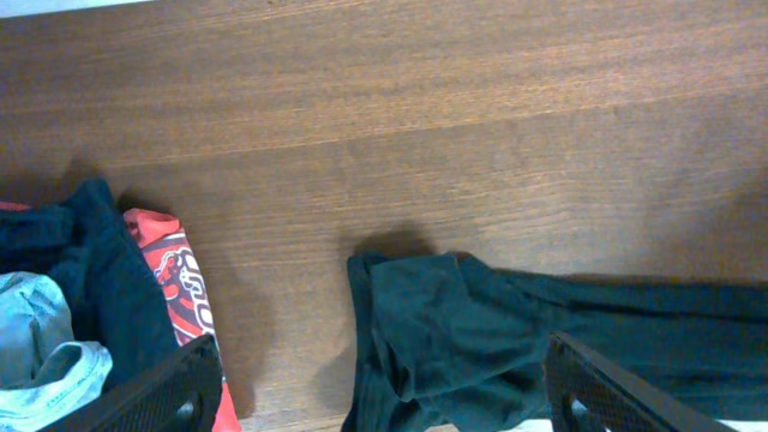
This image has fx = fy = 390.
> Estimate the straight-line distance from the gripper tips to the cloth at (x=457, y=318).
About 23.1 centimetres.
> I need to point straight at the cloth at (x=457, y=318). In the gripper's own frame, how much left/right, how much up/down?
Right 5.9 centimetres and down 13.9 centimetres.
